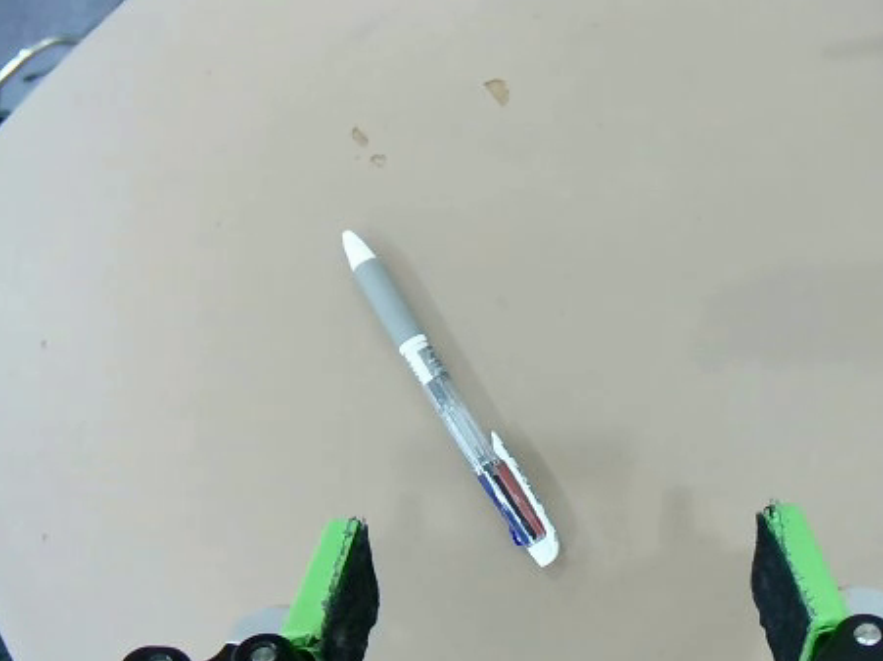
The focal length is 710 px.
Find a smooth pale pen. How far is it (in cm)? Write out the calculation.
Location: (494, 468)
Opposite edges: (349, 231), (552, 561)
Apparent size = √((552 - 349)² + (561 - 231)²) = 387 px
True size ≈ 13.9 cm
Distance from the camera = focal length × true size / apparent size = 710 × 13.9 / 387 = 25.5 cm
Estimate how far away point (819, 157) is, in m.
0.24
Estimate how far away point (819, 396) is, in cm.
23.3
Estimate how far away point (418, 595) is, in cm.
24.5
